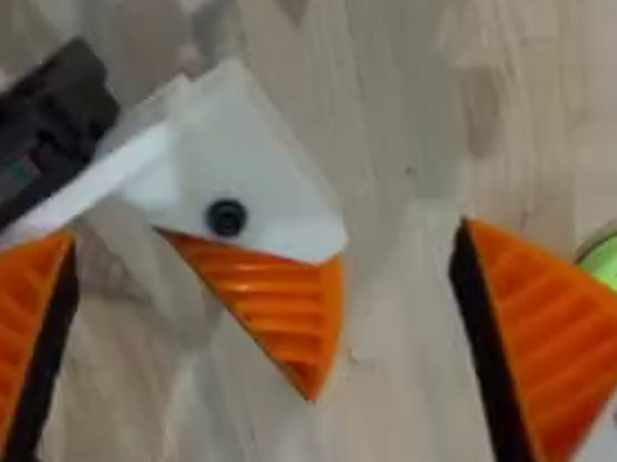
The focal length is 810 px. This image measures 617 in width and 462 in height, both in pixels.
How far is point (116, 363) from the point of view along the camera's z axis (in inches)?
17.18

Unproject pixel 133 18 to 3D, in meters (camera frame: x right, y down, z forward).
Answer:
(-0.078, -0.095, 0.355)

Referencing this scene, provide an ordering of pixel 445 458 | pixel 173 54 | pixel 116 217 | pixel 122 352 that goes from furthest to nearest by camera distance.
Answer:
pixel 445 458 > pixel 122 352 > pixel 116 217 > pixel 173 54

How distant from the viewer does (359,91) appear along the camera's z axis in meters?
0.374

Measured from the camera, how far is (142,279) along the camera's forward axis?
415 millimetres

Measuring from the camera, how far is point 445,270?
417mm

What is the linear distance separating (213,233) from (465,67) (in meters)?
0.203

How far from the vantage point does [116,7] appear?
0.353m

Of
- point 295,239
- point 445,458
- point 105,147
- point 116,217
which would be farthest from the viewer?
point 445,458

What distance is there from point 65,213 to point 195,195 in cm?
3.3

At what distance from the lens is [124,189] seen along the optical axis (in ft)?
0.643

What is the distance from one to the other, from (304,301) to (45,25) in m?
0.208

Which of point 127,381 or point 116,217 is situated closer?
point 116,217

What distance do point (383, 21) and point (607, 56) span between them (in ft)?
0.333

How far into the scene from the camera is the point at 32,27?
1.165ft

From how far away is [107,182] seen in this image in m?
0.185

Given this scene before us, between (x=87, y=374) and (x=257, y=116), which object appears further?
(x=87, y=374)

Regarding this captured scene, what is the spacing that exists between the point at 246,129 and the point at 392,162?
0.665ft

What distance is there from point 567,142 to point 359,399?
17.4 centimetres

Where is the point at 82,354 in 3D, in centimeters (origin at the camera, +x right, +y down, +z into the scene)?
(-12.3, 6.7, 43.3)

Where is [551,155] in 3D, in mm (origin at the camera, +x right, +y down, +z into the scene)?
(114, -36, 391)

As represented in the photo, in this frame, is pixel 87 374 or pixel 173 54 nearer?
pixel 173 54

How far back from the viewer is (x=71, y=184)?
18.3 cm
